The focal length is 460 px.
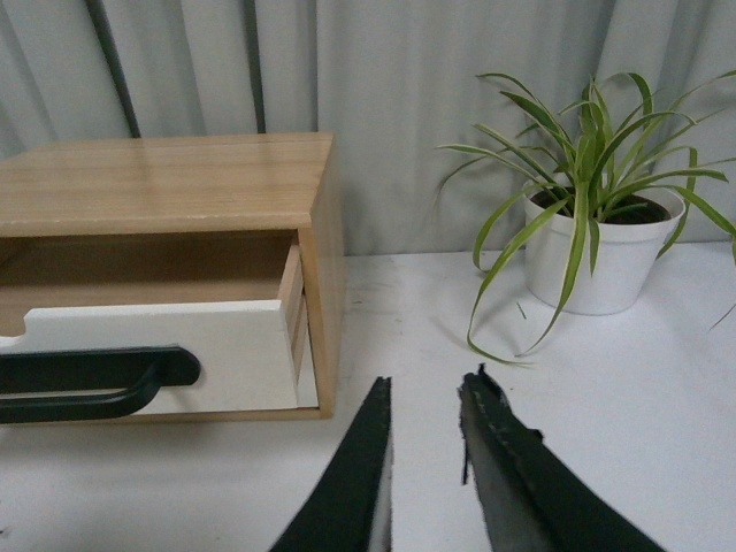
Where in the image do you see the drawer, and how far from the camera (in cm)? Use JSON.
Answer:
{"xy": [231, 357], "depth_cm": 26.4}

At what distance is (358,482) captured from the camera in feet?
0.23

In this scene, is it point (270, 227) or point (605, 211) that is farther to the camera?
point (605, 211)

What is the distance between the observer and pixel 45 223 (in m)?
0.33

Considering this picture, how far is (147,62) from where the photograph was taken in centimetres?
53.7

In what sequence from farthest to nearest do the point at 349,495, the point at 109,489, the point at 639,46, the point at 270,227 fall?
1. the point at 639,46
2. the point at 109,489
3. the point at 270,227
4. the point at 349,495

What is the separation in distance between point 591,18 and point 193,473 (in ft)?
2.19

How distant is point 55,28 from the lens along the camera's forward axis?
20.19 inches

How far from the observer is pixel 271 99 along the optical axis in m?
0.57

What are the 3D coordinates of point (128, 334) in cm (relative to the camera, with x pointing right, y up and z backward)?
(-13.3, -2.9, -25.1)

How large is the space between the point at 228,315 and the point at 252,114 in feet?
1.33

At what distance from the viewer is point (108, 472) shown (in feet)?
1.31

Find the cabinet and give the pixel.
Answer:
[329, 254]

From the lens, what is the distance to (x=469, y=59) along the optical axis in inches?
22.43

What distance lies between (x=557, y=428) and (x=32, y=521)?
453 mm

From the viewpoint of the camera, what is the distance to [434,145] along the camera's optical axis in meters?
0.63

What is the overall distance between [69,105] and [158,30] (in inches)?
6.02

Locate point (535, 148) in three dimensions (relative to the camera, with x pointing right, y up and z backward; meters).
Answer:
(0.228, 0.181, -0.623)

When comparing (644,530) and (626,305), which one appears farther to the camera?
(626,305)
